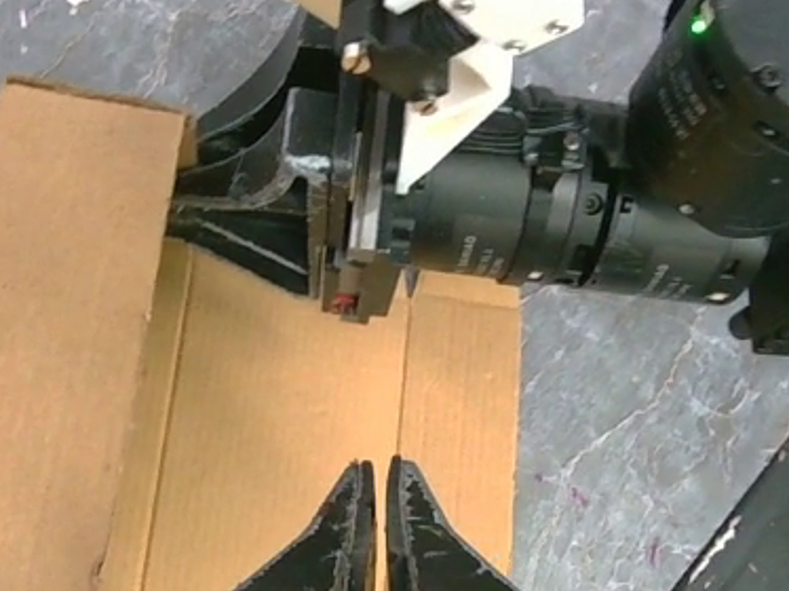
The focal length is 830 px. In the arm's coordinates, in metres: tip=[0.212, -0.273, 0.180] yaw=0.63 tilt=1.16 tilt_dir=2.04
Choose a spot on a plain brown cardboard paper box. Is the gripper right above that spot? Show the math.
Plain brown cardboard paper box: at (178, 414)
Spot straight below the gripper: (227, 541)
Error right in the image ~ -0.021 m
Error up in the image ~ 0.045 m
Image right, in the arm's axes = (cos(yaw), sin(yaw)) = (cos(0.63), sin(0.63)) = (0.808, 0.589)
Image up, in the arm's axes = (-sin(yaw), cos(yaw)) = (-0.589, 0.808)
Move = error right * image right + error up * image up = -0.021 * (0.808, 0.589) + 0.045 * (-0.589, 0.808) = (-0.043, 0.024) m
Target = tip + move = (0.212, -0.273) + (-0.043, 0.024) = (0.169, -0.249) m
Length of the move = sqrt((-0.043)**2 + 0.024**2) = 0.049 m
Lined up (within 0.02 m)? 0.049 >= 0.02, so no
